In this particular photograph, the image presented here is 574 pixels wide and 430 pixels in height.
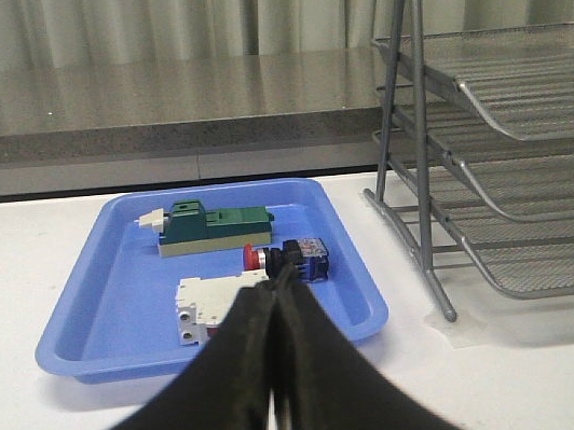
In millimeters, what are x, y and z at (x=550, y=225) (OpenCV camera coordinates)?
(273, 11, 561)

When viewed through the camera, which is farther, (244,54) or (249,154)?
(244,54)

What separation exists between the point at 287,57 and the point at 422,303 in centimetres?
81.2

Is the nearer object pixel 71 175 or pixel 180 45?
pixel 71 175

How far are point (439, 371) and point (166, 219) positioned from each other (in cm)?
30.0

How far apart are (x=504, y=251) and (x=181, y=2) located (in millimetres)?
910

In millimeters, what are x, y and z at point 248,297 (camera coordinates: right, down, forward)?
(-8, 17, 112)

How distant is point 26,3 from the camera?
3.766ft

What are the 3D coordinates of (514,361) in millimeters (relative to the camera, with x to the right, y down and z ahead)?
(163, 105, 392)

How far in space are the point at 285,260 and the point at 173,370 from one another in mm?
148

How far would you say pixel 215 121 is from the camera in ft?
2.304

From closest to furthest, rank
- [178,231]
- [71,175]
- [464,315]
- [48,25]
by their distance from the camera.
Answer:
[464,315]
[178,231]
[71,175]
[48,25]

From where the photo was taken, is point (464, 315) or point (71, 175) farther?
point (71, 175)

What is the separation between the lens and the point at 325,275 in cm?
49.6

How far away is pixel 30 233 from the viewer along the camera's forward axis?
63.1 cm

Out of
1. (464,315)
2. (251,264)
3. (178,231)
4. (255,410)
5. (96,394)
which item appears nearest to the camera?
(255,410)

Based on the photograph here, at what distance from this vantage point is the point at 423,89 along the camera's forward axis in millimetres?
445

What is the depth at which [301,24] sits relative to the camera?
3.951ft

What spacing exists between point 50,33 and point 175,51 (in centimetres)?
27.6

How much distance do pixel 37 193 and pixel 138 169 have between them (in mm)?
144

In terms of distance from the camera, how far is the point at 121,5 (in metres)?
1.131

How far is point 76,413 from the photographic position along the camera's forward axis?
0.367 m

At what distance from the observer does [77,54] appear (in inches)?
47.40
